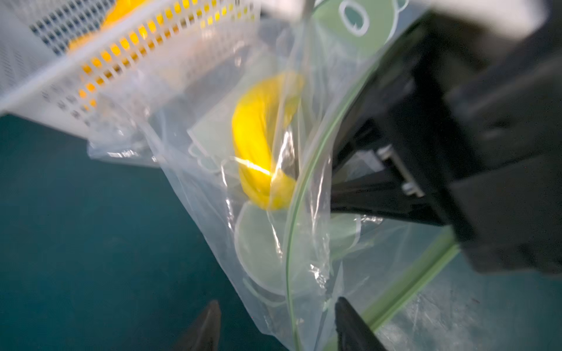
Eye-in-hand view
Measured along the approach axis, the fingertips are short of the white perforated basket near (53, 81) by 127mm.
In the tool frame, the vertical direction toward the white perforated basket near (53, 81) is up.
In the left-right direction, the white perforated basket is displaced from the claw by 195mm to the left.
